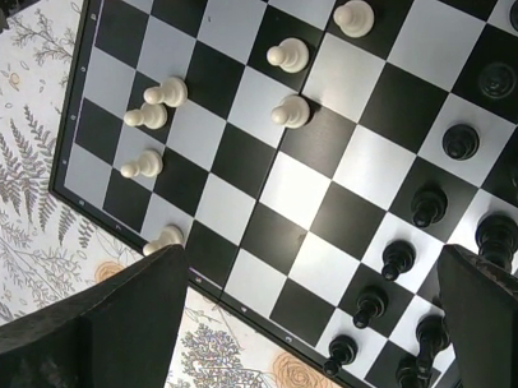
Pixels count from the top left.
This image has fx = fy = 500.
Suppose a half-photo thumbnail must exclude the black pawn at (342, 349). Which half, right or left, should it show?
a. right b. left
b. left
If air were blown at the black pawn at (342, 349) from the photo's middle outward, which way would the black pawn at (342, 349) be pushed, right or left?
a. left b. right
b. right
